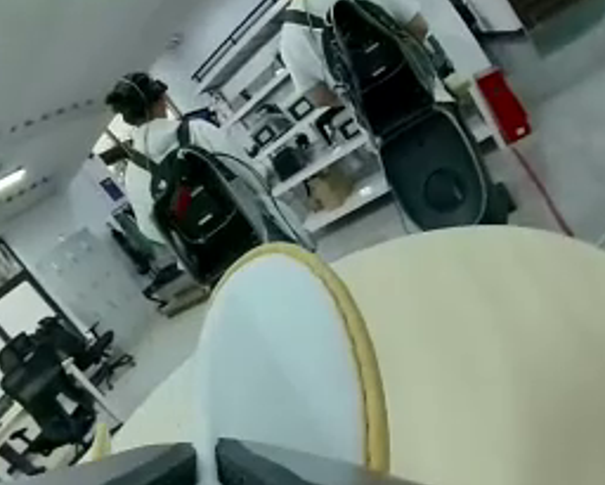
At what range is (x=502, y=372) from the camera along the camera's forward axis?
36.6 centimetres

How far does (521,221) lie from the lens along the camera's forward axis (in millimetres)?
1982

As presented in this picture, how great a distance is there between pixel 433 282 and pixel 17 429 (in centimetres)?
268.4

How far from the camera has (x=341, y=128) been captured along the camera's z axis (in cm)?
317.5

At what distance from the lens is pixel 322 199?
350.9cm

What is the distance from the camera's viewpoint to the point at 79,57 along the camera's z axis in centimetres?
289.0

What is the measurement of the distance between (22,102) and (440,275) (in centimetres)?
385.4

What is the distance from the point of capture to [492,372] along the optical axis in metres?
0.373

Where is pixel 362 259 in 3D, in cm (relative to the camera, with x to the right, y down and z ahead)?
(13.2, 3.5, 79.8)

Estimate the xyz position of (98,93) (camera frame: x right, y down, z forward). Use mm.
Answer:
(-2529, -1987, 3927)

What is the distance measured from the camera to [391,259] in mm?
719

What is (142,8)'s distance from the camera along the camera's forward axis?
3.032m

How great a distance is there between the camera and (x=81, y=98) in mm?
3674

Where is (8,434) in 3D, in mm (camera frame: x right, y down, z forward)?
(-1894, 1308, 1666)

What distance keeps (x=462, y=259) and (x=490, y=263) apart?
58 millimetres
